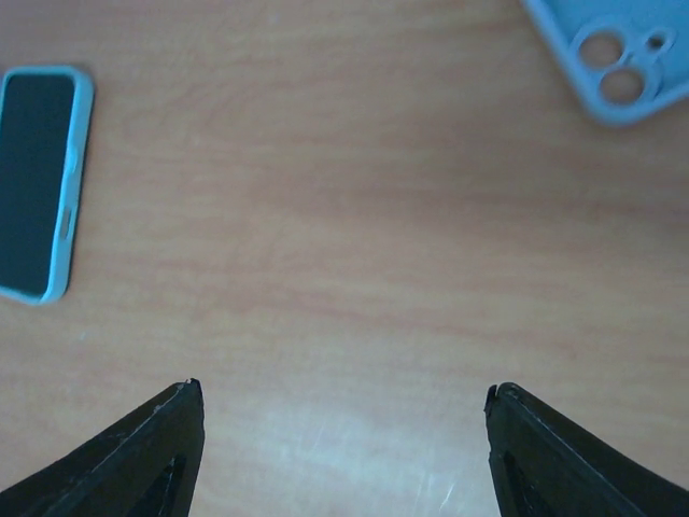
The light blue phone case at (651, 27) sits 201 millimetres from the gripper's fingertips.
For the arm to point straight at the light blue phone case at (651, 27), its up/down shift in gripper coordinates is 81 millimetres up.
